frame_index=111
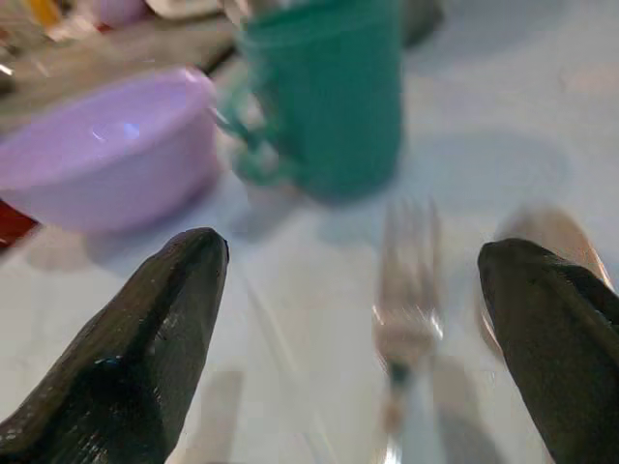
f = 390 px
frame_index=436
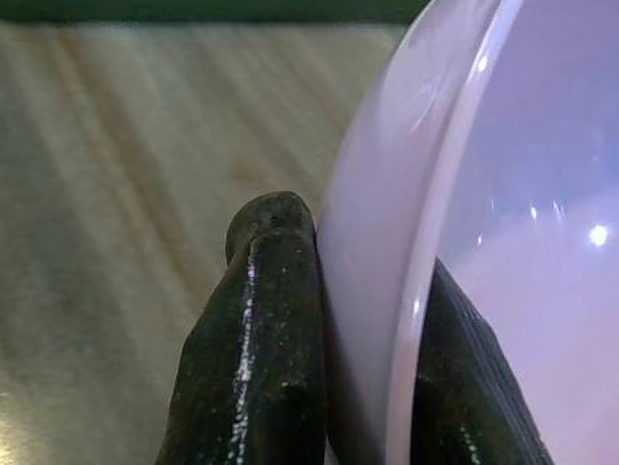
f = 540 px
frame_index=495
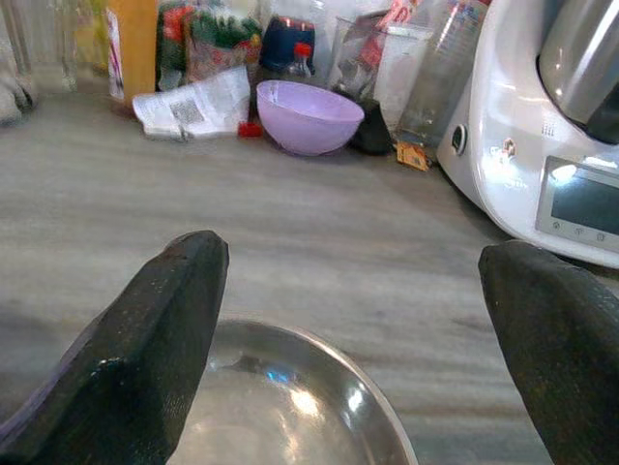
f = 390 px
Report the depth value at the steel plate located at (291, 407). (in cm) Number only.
19.8
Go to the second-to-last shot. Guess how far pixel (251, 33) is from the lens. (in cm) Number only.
24.5
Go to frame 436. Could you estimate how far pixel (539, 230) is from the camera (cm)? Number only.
13.9
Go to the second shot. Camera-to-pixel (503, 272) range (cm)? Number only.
13.6
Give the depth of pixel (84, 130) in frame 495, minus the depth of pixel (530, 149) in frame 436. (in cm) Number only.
30.0
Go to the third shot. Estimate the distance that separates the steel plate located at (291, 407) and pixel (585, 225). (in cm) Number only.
38.4
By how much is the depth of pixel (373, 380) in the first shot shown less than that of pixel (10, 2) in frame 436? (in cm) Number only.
6.1
